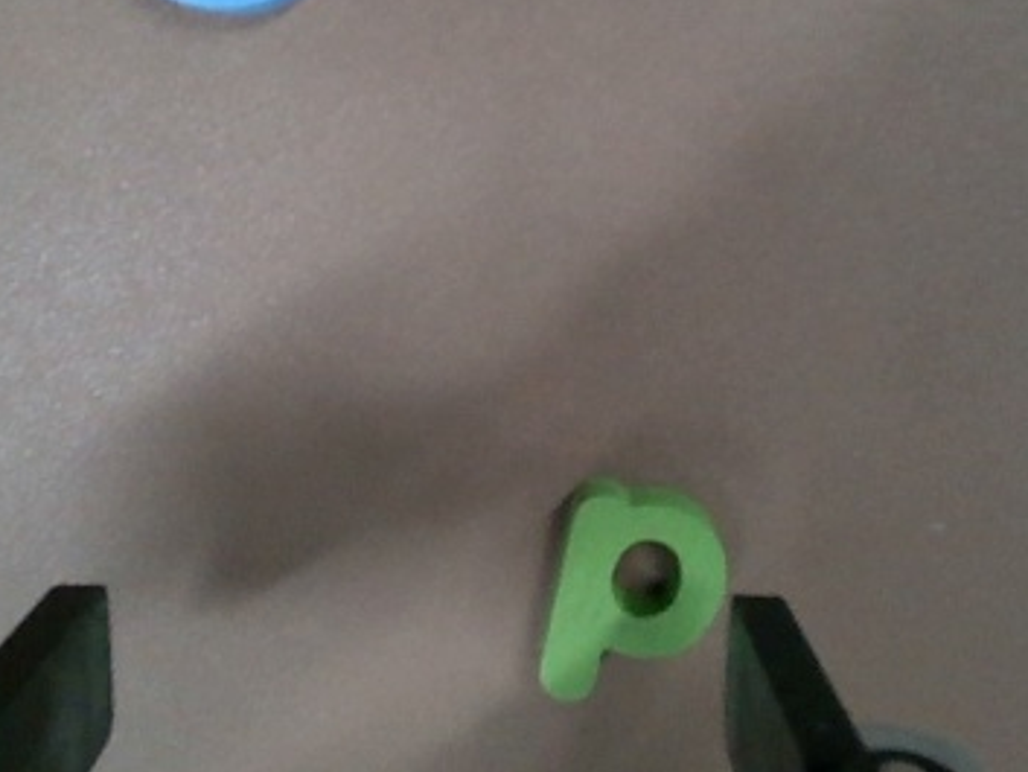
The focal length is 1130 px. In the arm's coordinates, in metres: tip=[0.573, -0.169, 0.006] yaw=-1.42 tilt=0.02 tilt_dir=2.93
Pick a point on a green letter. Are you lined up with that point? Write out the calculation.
Green letter: pixel (601, 621)
Where the gripper would land: (423, 621)
Gap right in the picture ≈ 0.027 m
Gap up in the picture ≈ 0.003 m
Picture right, in the arm's axes = (cos(yaw), sin(yaw)) = (cos(-1.42), sin(-1.42)) = (0.150, -0.989)
Picture up, in the arm's axes = (-sin(yaw), cos(yaw)) = (0.989, 0.150)
Move = gap right × picture right + gap up × picture up = 0.027 × (0.150, -0.989) + 0.003 × (0.989, 0.150) = (0.007, -0.026) m
New position = tip + move = (0.573, -0.169) + (0.007, -0.026) = (0.580, -0.195) m
Distance to move = √(0.007² + (-0.026)²) = 0.027 m
Lined up (within 0.02 m)? 0.027 ≥ 0.02, so no
